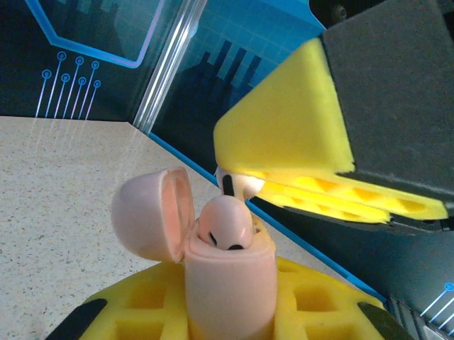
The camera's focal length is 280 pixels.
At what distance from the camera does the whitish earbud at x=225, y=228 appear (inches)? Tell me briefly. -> The whitish earbud at x=225, y=228 sits 2.3 inches from the camera.
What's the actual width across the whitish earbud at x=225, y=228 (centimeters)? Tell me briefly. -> To grasp the whitish earbud at x=225, y=228, the gripper must open about 1.2 centimeters.
